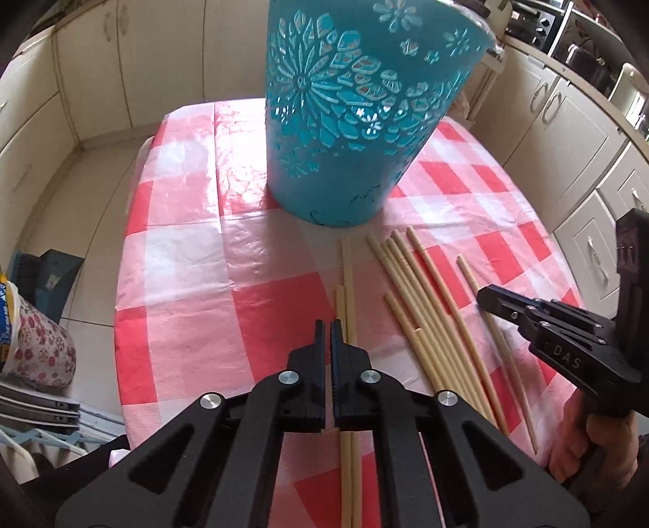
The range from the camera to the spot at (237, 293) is 5.5 in.
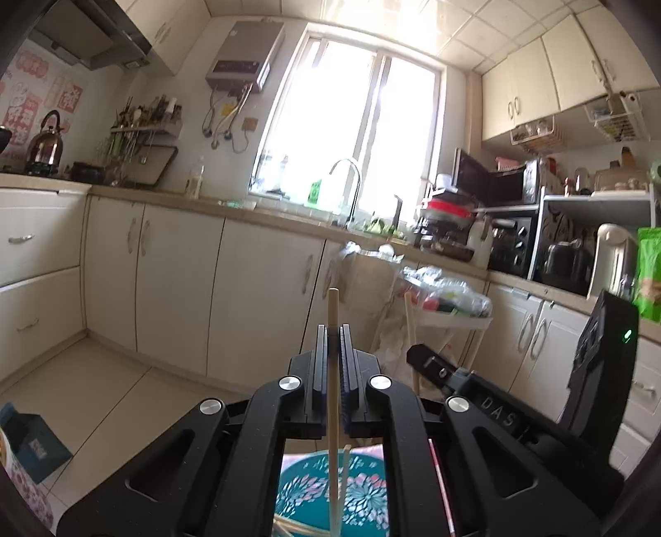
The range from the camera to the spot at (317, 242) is 35.1 in.
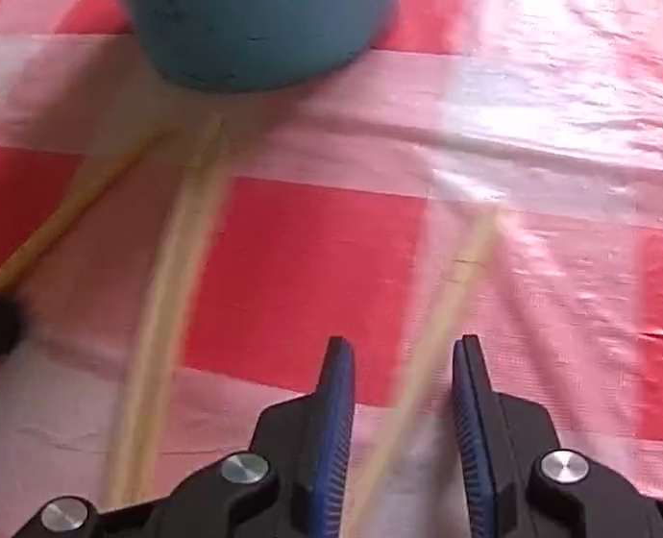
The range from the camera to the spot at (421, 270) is 5.7 in.
